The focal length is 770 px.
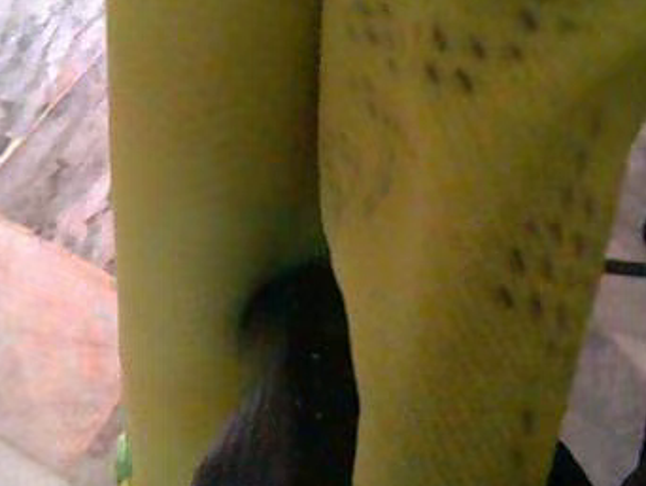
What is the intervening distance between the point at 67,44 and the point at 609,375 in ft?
2.466

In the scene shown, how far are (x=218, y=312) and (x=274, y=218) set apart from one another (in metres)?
0.016

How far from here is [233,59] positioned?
7.0 cm

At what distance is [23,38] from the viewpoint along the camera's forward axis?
0.968 m

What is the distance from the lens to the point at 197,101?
0.073m

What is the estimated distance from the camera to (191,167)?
0.078 m

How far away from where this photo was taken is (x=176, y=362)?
9.6 centimetres

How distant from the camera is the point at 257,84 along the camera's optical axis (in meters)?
0.071

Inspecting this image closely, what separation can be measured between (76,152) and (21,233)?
0.383ft

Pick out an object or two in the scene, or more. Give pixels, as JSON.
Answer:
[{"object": "green shirt", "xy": [526, 82]}]

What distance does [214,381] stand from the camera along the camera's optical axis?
0.097m

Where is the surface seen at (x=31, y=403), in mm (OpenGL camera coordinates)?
(-298, -164, -764)

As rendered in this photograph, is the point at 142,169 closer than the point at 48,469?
Yes

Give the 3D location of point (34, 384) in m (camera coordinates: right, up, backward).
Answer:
(-0.297, -0.146, -0.772)

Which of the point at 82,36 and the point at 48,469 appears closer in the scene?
the point at 48,469

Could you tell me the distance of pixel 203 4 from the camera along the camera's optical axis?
67 mm

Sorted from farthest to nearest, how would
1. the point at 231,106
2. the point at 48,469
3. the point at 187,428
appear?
1. the point at 48,469
2. the point at 187,428
3. the point at 231,106
